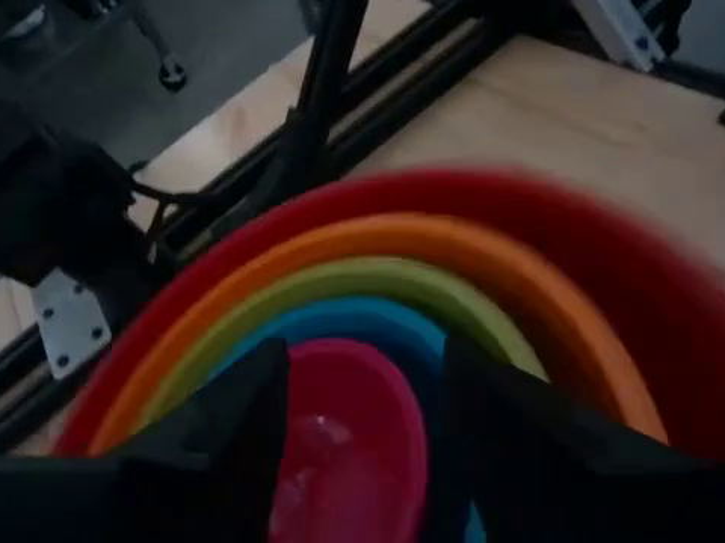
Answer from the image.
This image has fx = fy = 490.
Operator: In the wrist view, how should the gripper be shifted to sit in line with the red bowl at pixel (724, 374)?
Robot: 11.7 centimetres right; 2.9 centimetres down
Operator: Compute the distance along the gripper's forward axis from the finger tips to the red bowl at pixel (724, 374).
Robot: 4.1 centimetres
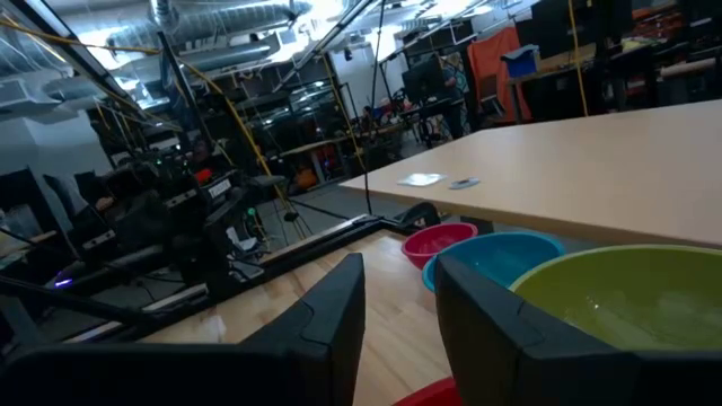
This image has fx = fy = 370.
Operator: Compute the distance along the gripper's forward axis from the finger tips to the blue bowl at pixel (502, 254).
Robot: 32.7 centimetres
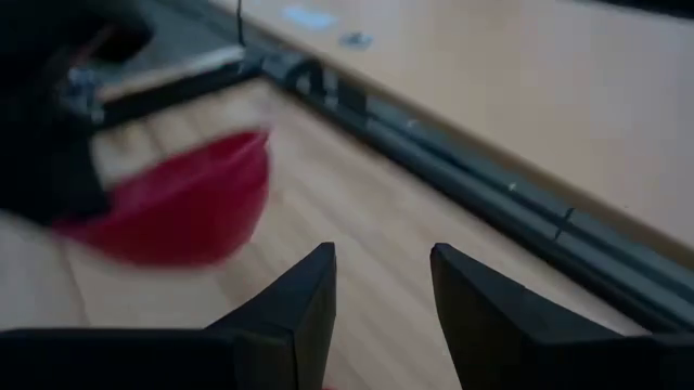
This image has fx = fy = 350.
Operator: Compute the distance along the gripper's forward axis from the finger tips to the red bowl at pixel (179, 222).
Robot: 3.8 centimetres
